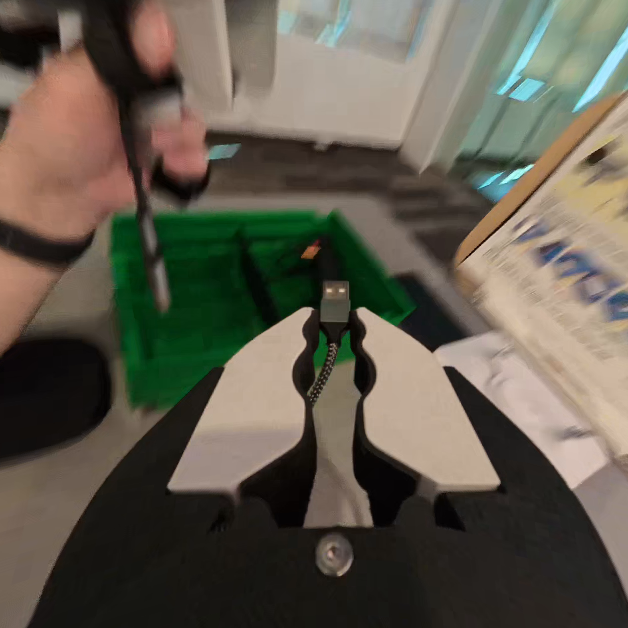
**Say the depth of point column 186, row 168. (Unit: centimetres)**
20.6 cm

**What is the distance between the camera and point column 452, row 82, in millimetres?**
2736 mm

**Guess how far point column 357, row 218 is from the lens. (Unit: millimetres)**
685 mm

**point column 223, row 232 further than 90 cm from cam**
no

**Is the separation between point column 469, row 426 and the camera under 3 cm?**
no

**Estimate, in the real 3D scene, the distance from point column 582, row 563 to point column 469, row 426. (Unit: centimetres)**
2.9 cm

